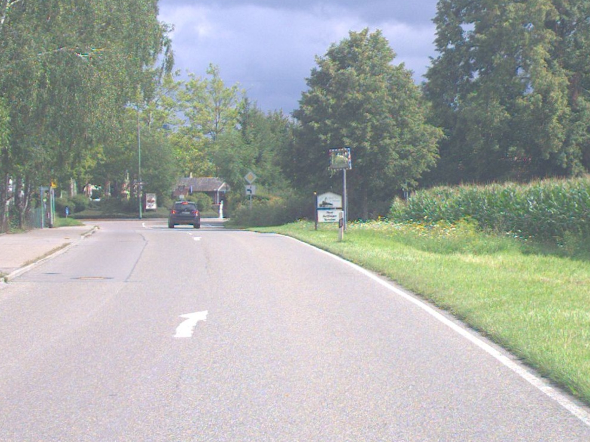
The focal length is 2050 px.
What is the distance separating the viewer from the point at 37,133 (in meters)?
68.8

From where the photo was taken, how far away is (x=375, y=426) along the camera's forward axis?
13899 millimetres

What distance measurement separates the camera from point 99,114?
245ft

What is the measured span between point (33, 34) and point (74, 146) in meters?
14.7

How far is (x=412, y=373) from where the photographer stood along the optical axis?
18.1 meters

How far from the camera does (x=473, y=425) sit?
45.8 ft

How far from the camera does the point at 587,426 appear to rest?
46.1 feet

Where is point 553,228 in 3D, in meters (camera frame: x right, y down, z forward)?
(7.79, 0.24, 61.49)

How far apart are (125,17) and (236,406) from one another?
5563cm

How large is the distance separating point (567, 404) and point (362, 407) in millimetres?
1643

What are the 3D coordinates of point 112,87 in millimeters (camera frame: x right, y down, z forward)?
(-6012, -4385, 67658)

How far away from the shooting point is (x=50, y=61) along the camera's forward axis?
6552cm

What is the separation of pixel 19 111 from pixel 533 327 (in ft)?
116

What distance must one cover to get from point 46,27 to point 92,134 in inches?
529

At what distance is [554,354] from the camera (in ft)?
61.6

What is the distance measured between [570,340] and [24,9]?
157 ft

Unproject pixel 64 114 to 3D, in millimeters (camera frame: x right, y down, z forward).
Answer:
(-7826, -3605, 69692)

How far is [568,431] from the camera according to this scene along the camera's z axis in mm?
13669
